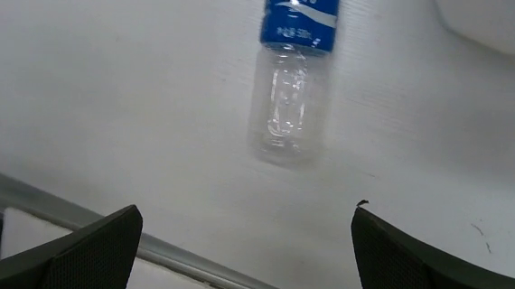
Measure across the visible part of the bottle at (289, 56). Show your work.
Actual size ≈ 6.9 cm
Opposite edges: (259, 53), (329, 61)
Size in pixels = √((329 − 259)² + (61 − 53)²) = 70 px
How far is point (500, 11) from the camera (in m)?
0.301
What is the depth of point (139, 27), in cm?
36.8
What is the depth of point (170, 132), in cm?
38.5
